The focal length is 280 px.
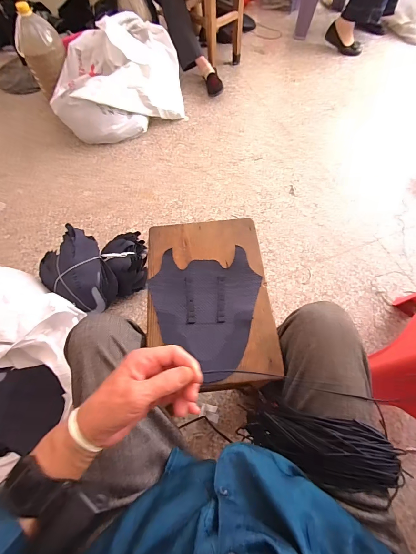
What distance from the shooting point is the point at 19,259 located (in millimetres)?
1068

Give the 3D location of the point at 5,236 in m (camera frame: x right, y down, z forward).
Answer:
(-0.805, -0.162, 1.106)

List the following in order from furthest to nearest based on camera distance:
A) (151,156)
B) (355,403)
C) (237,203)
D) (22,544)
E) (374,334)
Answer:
(151,156)
(237,203)
(374,334)
(355,403)
(22,544)

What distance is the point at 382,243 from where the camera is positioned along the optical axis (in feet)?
3.411

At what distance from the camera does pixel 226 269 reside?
551mm

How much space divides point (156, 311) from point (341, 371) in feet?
1.039

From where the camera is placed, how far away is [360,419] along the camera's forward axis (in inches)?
15.69

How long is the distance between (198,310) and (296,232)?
706 millimetres

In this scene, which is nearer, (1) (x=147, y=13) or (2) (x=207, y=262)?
(2) (x=207, y=262)

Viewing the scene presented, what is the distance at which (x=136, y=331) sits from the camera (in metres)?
0.508

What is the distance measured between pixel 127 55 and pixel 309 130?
899 mm

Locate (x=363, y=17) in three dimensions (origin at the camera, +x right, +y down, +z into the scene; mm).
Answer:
(856, -1432, 1521)

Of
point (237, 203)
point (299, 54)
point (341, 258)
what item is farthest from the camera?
point (299, 54)

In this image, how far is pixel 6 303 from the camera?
0.722 metres

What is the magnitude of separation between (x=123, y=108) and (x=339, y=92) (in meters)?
1.102

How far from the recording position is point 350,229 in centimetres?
107.8

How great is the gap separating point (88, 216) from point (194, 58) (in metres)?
1.097

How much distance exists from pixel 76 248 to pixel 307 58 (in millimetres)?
1744

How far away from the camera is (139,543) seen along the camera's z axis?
1.021 ft

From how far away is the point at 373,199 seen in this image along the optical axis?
44.66 inches

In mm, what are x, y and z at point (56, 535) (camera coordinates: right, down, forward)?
(-132, 226, 246)

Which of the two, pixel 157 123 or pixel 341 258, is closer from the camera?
pixel 341 258

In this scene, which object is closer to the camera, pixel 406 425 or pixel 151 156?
pixel 406 425
